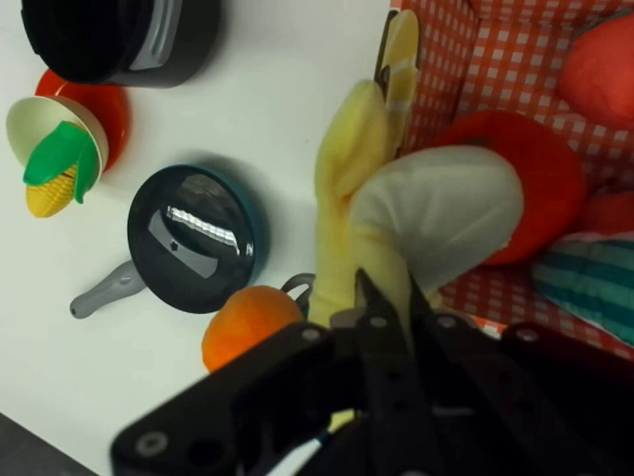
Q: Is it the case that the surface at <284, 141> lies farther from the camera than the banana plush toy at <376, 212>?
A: Yes
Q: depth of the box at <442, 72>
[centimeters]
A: I'd say 27.6 centimeters.
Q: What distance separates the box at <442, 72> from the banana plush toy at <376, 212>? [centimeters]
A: That's roughly 15.4 centimeters.
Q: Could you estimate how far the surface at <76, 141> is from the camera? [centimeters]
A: 36.3 centimeters.
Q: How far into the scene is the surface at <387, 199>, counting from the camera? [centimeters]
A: It's about 15.8 centimeters away.
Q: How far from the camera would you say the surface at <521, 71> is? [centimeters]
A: 29.4 centimeters or so.
